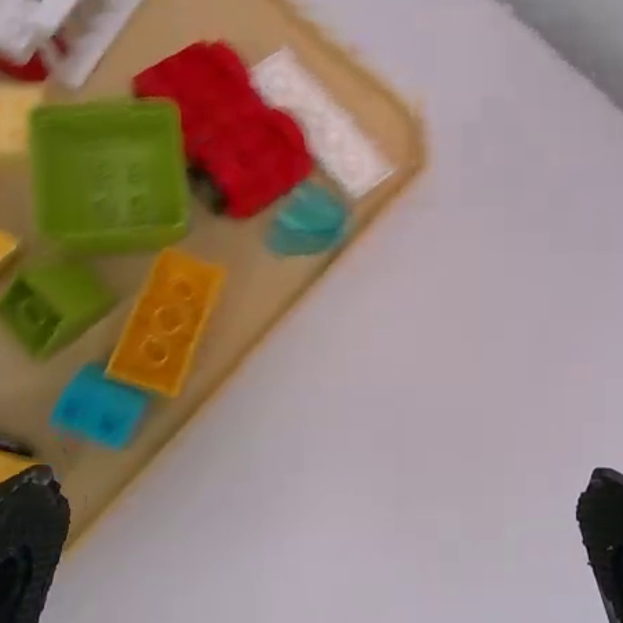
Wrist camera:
<question>To pick up the blue brick located at (101, 405), how wide is it across? Give it in m.</question>
<answer>0.03</answer>
<question>the small green block located at (55, 302) vs the white plate located at (323, 121), which is further away</question>
<answer>white plate</answer>
<question>What depth does the camera see the blue brick located at (101, 405) at? Give it in m.</question>
<answer>0.23</answer>
<question>The white plate located at (323, 121) to the green open box located at (110, 174), how far? Give it in m.</question>
<answer>0.12</answer>
<question>What would you say the width of the green open box located at (110, 174) is? Give it in m.</question>
<answer>0.06</answer>
